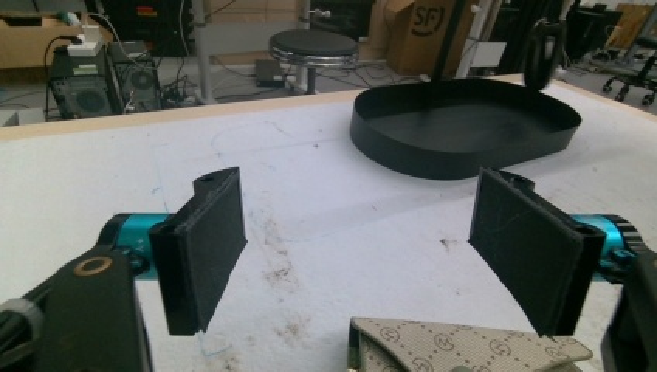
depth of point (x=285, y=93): 207.4 centimeters
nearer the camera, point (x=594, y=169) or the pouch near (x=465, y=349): the pouch near (x=465, y=349)
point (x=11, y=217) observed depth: 22.3 centimeters
